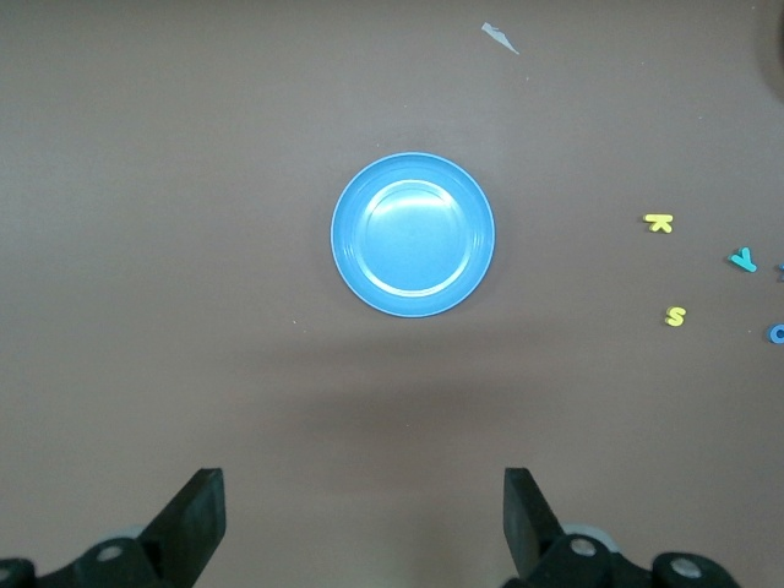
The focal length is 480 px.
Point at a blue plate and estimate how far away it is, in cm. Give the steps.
Position in the image: (412, 221)
Edges: (331, 235), (494, 235)
Size in pixels = 494 − 331 = 163 px
Physical size ≈ 19.8 cm
Depth = focal length × physical size / size in pixels = 480 × 19.8 / 163 = 58.3 cm
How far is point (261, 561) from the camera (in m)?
0.663
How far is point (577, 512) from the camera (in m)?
0.641
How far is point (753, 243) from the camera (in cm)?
58.8
